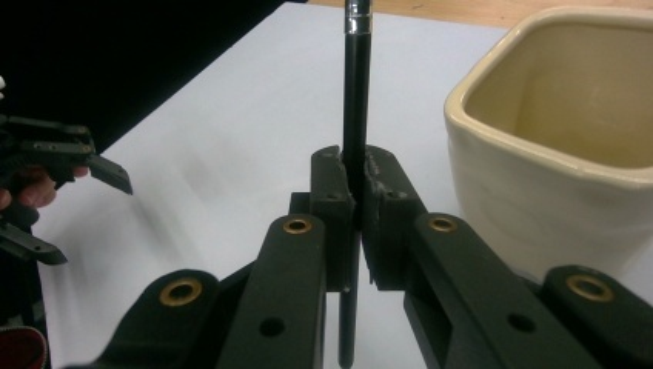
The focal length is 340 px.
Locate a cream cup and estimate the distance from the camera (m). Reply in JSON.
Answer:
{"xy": [541, 191], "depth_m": 0.122}

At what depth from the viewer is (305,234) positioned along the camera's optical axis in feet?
0.240

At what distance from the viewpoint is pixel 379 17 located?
1.353 ft

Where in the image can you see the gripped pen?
(354, 93)

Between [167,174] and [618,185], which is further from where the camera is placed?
[167,174]

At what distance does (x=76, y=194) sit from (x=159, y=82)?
0.303m

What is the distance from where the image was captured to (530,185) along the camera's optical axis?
12.3 centimetres

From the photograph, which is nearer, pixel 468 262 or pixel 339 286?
pixel 468 262

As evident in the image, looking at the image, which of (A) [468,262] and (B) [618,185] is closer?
(A) [468,262]

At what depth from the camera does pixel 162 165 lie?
40.4cm

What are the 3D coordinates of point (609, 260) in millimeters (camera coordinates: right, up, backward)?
(120, -32, -140)

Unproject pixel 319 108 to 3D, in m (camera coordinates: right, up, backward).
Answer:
(-0.007, 0.080, -0.351)

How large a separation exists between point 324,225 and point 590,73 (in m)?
0.158

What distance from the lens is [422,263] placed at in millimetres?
71

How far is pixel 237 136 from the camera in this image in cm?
38.0

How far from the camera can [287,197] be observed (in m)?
0.294

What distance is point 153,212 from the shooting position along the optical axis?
35.5 centimetres

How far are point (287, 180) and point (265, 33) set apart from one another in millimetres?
317

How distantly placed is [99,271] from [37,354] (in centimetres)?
9.5
